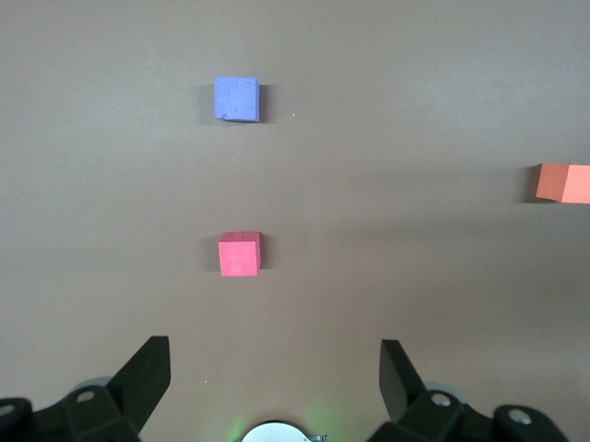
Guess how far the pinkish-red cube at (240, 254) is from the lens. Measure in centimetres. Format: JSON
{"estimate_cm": 57.9}
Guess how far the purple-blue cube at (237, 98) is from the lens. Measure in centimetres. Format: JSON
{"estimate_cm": 52.2}
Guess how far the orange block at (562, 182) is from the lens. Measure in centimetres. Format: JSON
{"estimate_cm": 56.2}
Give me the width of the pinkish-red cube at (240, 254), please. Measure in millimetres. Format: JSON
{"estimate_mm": 67}
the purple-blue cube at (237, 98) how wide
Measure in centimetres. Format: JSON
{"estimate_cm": 6.6}
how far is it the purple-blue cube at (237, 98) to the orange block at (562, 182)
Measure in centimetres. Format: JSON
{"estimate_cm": 52.4}
